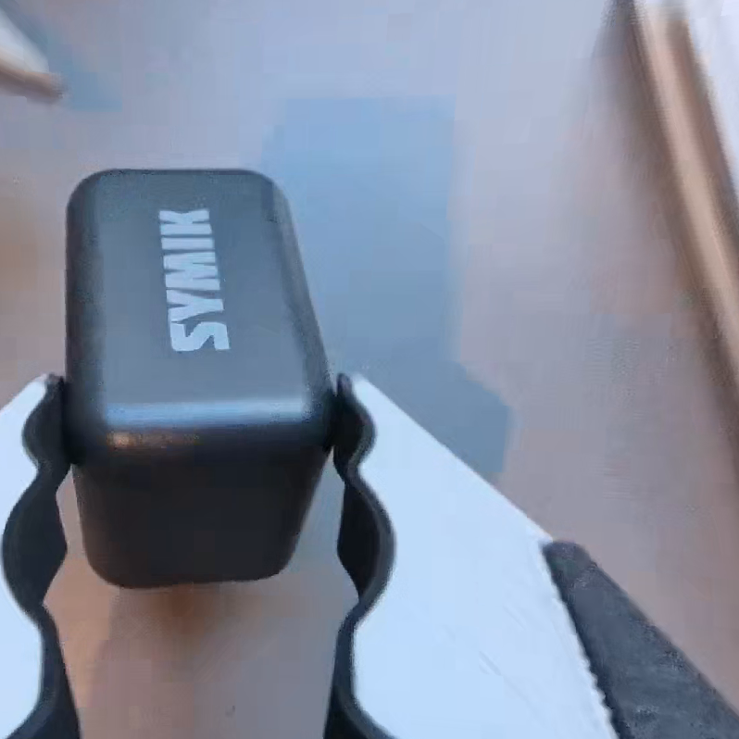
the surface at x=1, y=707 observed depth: 2.5 inches
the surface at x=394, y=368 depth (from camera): 8.2 inches
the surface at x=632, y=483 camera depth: 8.0 inches
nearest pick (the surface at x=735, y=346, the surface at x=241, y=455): the surface at x=241, y=455
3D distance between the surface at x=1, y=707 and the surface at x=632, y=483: 6.8 inches
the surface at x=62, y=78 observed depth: 8.5 inches
